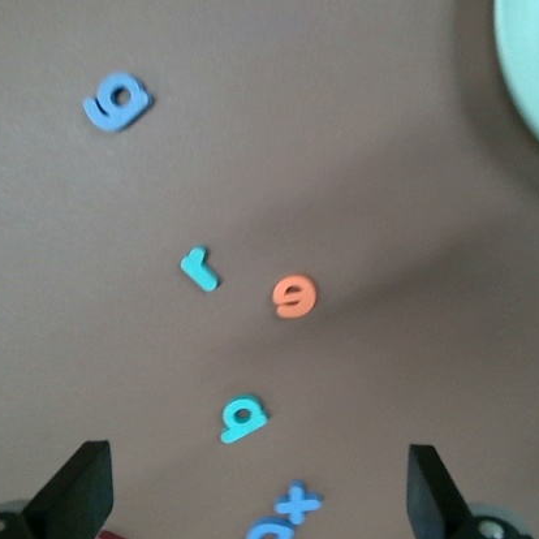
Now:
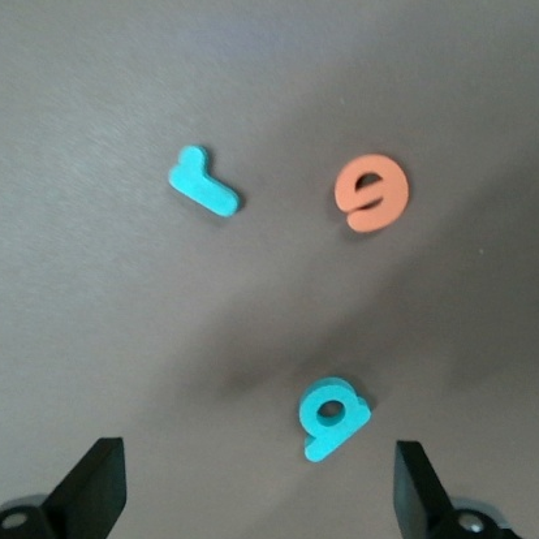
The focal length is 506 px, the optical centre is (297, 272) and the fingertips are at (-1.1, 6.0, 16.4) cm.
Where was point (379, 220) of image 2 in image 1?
[295, 313]
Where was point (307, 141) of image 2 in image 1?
[264, 258]
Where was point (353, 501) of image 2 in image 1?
[244, 472]
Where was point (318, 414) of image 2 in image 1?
[234, 415]
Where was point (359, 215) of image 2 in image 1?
[284, 307]
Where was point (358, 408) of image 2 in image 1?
[260, 416]
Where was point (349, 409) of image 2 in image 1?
[254, 416]
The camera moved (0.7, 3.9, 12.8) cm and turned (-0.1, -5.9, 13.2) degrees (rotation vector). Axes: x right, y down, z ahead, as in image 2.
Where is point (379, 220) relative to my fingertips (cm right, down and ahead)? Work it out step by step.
Match in image 1: (295, 313)
Lens distortion: small
Without the rotation = (295, 313) rotated by (0.1, 5.9, -13.2) degrees = (356, 306)
Parallax in y = 306 - 220 = 86 px
Pixels from centre = 306 - 272 = 34 px
Depth = (focal length × move down - pixels from centre × move ahead) / parallax = (506 × 3.9 - 34 × 12.8) / 86 = (1973.4 - 435.2) / 86 = 1538.2 / 86 = 17.9 cm
Right of the camera = (x - centre x) × depth / focal length = (379 - 297) × 17.9 / 506 = 2.9 cm
Down from the camera = (y - centre y) × depth / focal length = (220 - 272) × 17.9 / 506 = -1.8 cm
From the fingertips = (right, down, depth) - fingertips = (2.9, -1.8, 17.9) - (-1.1, 6.0, 16.4) = (4.0, -7.8, 1.5) cm
Between the fingers? no
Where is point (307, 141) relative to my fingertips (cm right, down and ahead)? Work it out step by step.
Match in image 1: (264, 258)
Lens distortion: small
Without the rotation = (264, 258) rotated by (0.1, 5.9, -13.2) degrees = (313, 259)
Parallax in y = 259 - 141 = 118 px
Pixels from centre = 259 - 272 = -13 px
Depth = (focal length × move down - pixels from centre × move ahead) / parallax = (506 × 3.9 - (-13) × 12.8) / 118 = (1973.4 - (-166.4)) / 118 = 2139.8 / 118 = 18.1 cm
Right of the camera = (x - centre x) × depth / focal length = (307 - 297) × 18.1 / 506 = 0.4 cm
Down from the camera = (y - centre y) × depth / focal length = (141 - 272) × 18.1 / 506 = -4.7 cm
From the fingertips = (right, down, depth) - fingertips = (0.4, -4.7, 18.1) - (-1.1, 6.0, 16.4) = (1.5, -10.7, 1.7) cm
Between the fingers? no
